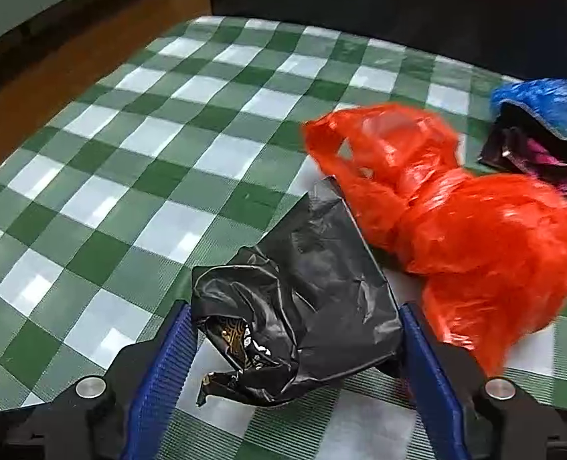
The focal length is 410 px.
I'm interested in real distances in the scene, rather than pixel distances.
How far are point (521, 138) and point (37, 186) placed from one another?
30.2 cm

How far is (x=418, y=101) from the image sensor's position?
271 millimetres

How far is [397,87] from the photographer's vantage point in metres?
0.283

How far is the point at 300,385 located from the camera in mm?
108

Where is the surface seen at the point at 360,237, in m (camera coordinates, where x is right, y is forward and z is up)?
(0.023, 0.123, -0.002)

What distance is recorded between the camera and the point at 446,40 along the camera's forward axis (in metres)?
0.293

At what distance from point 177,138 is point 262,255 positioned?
0.148 meters

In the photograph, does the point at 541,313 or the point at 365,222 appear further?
the point at 365,222

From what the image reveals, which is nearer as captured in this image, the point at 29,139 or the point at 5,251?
the point at 5,251

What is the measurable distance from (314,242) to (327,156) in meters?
0.073

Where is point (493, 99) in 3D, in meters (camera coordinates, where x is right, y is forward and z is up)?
(0.137, 0.235, 0.084)

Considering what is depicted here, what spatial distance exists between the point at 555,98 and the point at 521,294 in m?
0.174

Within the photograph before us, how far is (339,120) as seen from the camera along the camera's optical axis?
18.1 cm

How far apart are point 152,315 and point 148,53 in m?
0.260

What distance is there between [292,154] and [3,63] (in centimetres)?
129.8

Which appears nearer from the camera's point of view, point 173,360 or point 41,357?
point 173,360

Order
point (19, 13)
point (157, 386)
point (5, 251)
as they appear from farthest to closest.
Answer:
point (19, 13) → point (5, 251) → point (157, 386)

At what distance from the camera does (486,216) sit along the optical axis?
117mm

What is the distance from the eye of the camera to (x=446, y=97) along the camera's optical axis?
0.905 feet

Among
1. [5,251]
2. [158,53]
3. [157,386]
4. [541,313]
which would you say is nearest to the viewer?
[157,386]

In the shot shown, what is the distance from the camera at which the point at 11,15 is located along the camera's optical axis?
2.739 ft

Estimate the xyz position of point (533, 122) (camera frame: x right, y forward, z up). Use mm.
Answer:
(148, 205, 62)

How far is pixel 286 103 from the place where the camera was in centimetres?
27.0
